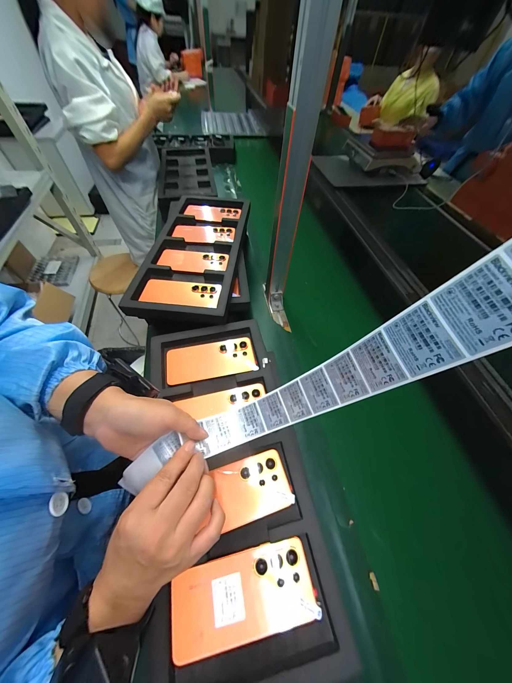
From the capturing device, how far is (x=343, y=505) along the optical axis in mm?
426

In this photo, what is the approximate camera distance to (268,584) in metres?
0.28

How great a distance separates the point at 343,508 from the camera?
1.387 feet

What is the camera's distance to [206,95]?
1792 mm

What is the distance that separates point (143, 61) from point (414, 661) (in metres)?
3.06

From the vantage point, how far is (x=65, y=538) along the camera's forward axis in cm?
25.8

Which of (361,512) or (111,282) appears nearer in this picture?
(361,512)

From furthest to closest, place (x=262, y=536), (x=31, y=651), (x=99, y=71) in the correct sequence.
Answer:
(x=99, y=71) → (x=262, y=536) → (x=31, y=651)

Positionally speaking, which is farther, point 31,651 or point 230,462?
point 230,462

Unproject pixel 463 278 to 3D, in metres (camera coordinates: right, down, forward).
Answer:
(0.113, -0.034, 0.124)

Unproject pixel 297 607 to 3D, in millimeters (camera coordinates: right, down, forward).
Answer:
(49, 316, 271)

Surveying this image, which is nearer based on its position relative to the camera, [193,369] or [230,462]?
[230,462]

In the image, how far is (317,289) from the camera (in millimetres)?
1334

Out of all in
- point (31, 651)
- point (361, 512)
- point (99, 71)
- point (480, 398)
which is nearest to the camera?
point (31, 651)

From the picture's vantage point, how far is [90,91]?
619mm

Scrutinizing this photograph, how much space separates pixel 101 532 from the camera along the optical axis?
30.4 cm

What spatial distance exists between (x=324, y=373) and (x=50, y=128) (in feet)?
8.67

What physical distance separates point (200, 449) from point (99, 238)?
2.15m

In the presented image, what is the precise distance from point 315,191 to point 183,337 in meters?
1.23

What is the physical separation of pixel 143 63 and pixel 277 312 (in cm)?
236.2

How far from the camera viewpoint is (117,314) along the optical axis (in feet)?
5.06

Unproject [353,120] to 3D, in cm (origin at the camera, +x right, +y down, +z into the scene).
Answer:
(77.1, -174.8, 179.7)

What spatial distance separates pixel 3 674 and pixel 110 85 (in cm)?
114.5
